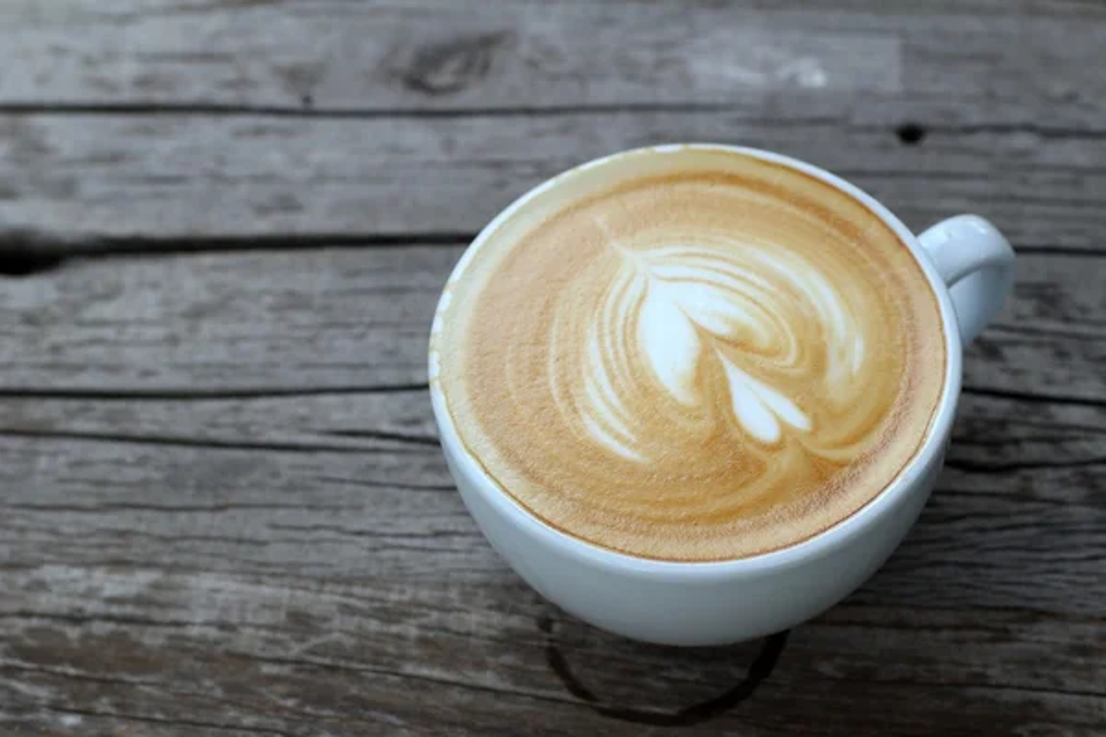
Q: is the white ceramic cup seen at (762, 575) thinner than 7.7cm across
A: no
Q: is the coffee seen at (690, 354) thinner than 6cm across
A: no
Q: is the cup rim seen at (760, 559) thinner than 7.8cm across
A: no
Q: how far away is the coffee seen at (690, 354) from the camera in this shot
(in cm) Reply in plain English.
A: The depth of the coffee seen at (690, 354) is 40.1cm.
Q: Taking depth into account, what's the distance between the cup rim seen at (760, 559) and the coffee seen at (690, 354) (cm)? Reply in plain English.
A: The real-world distance between the cup rim seen at (760, 559) and the coffee seen at (690, 354) is approximately 5.6cm.
